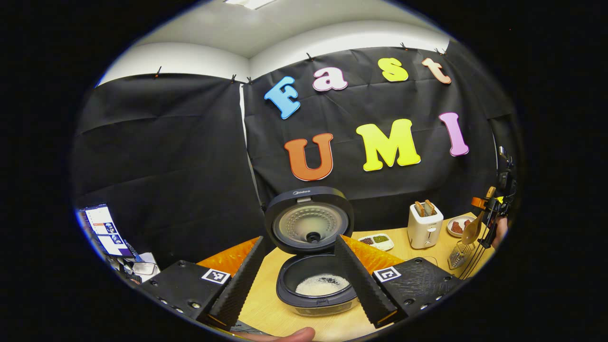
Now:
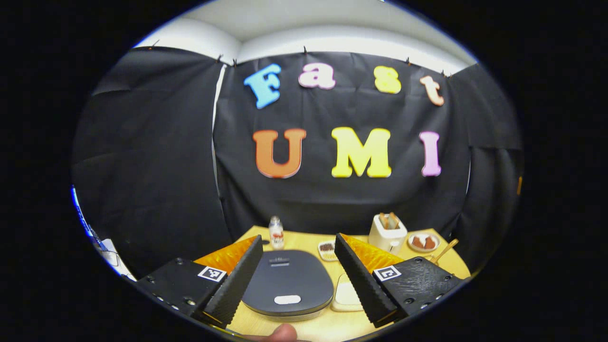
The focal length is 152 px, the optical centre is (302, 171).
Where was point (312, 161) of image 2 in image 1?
[343, 160]
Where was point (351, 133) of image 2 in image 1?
[374, 128]
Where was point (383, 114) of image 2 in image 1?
[399, 103]
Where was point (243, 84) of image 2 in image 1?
[264, 99]
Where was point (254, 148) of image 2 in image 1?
[288, 157]
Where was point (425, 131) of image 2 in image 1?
[443, 113]
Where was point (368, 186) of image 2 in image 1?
[401, 175]
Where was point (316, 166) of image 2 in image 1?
[347, 164]
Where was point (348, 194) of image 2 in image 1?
[383, 186]
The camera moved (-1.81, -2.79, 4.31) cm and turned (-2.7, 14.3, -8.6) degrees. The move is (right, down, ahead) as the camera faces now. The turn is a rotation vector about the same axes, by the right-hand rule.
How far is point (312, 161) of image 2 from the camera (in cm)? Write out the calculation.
In image 1: (343, 160)
Lens distortion: small
Without the rotation = (343, 160) rotated by (2.7, -14.3, 8.6) degrees = (306, 157)
Disparity in x = 306 - 312 = -6 px, too small to triangulate
Depth ~ 79.4 cm
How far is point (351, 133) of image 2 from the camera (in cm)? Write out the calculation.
In image 1: (374, 128)
Lens distortion: too large to triangulate
Depth ~ 73.6 cm
